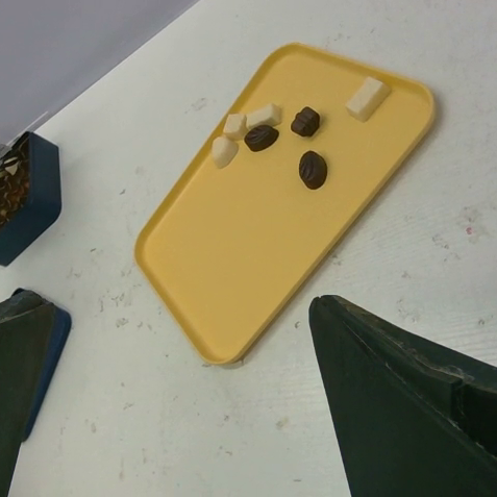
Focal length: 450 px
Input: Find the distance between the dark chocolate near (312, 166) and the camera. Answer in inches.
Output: 16.2
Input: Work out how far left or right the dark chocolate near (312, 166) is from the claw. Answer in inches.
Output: 4.6 to the right
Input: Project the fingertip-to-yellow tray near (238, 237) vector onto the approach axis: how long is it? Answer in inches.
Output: 8.8
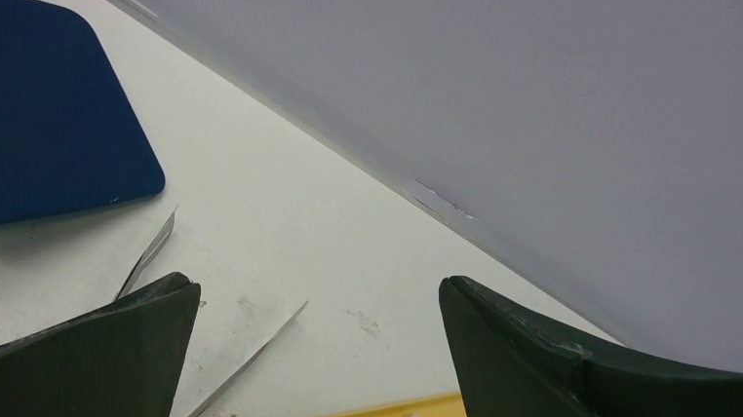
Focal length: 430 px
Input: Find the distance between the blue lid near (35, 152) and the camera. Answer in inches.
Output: 11.9
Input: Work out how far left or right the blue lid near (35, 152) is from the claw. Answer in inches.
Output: 8.1 to the left
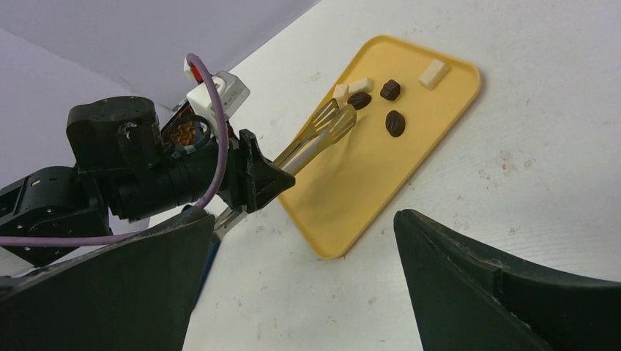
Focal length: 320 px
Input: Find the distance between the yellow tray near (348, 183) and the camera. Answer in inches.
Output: 17.6
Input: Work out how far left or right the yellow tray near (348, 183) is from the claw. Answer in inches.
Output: 2.4 to the right
